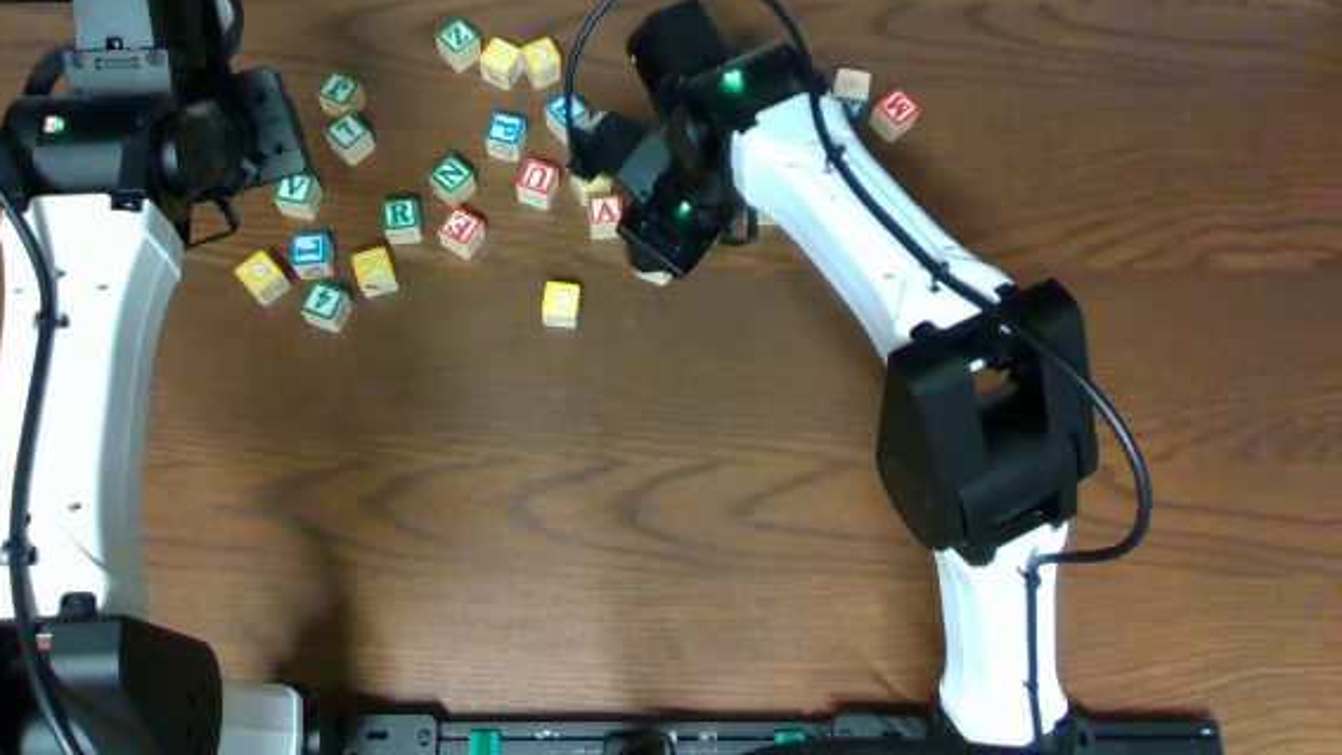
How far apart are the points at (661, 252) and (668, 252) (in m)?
0.006
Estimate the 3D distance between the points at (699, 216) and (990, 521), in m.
0.312
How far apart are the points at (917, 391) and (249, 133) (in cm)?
40.4
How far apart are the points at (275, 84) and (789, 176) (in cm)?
30.8
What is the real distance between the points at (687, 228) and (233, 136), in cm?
32.7
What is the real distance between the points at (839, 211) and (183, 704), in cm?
39.0
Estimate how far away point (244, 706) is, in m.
0.601
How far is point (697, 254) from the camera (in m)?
0.799
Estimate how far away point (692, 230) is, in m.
0.788
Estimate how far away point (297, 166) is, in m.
0.656
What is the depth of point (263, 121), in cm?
65.0
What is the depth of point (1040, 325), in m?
0.504
